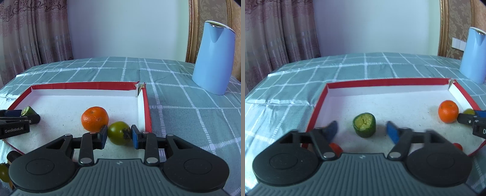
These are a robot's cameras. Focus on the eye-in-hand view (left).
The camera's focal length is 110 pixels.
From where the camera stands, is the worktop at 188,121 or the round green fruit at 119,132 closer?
The round green fruit.
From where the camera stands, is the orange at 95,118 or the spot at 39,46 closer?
The orange at 95,118.
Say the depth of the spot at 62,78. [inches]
~14.5 inches.
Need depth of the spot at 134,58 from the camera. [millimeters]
~518 millimeters.
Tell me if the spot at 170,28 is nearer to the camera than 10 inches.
No.
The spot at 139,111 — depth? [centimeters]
~21.0 centimeters.
